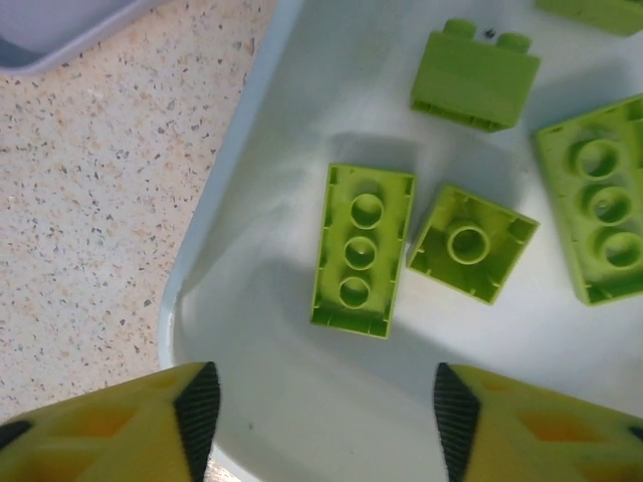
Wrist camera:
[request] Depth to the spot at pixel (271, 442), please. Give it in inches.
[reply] 4.9 inches
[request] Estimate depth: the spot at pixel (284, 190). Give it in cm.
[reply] 15.5 centimeters
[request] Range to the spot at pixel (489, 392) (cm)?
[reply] 7.4 centimeters
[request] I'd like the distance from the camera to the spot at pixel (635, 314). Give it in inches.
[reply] 5.6 inches
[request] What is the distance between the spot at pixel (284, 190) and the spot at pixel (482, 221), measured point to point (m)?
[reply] 0.074 meters
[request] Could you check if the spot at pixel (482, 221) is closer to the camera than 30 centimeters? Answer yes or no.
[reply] Yes
